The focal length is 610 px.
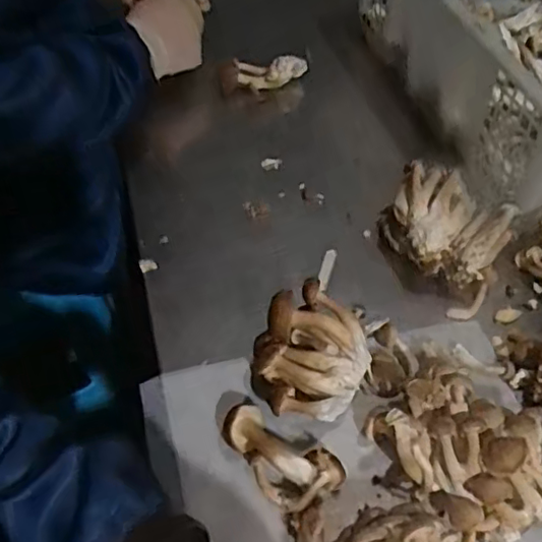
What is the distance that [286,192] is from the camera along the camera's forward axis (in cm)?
65.5

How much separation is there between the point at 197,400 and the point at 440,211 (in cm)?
27.5

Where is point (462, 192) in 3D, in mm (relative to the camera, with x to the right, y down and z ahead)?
(182, -74, 573)

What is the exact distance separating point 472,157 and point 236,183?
0.264 meters

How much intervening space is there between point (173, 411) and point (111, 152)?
11.36 inches

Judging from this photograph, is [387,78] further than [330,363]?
Yes

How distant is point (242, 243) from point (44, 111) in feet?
0.723

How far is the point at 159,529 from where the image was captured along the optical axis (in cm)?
32.3

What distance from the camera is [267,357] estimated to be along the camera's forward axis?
46.6 centimetres

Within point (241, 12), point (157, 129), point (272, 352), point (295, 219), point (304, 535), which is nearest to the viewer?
point (304, 535)

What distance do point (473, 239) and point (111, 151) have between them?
373mm

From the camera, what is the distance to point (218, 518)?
456mm

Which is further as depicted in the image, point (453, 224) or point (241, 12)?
point (241, 12)

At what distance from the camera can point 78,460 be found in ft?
1.100

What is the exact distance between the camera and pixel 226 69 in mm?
735

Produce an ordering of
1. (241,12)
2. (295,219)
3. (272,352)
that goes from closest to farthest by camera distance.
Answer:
(272,352) → (295,219) → (241,12)

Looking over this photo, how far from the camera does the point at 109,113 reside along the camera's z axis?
1.934ft

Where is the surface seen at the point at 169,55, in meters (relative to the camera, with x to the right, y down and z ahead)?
(-0.117, -0.249, 0.725)

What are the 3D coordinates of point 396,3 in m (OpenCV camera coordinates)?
(0.159, -0.338, 0.783)

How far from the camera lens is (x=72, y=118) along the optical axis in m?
0.569

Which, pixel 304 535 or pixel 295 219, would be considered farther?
pixel 295 219

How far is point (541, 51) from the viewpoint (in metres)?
0.712

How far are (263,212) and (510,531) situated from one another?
381mm
